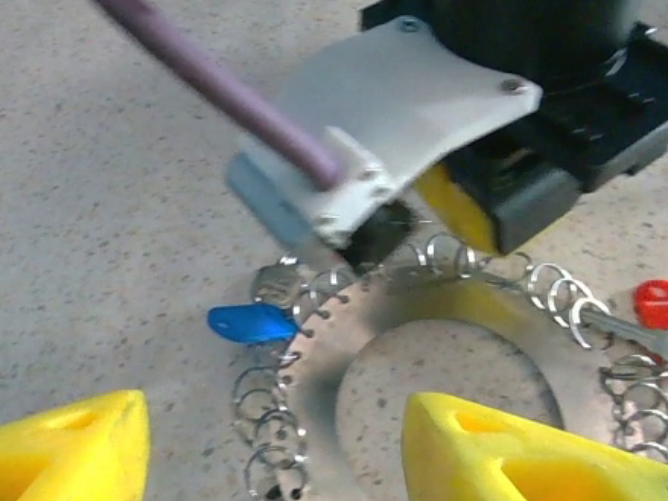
Operator: Trimming a strip off just one side edge, which side, left or right, would you crop to cut out the blue key located at (254,322) but keep the red key located at (664,305)?
Robot: left
Operator: Would panning the wrist camera slightly right bring the red key located at (664,305) nearer the image centre?
Robot: yes
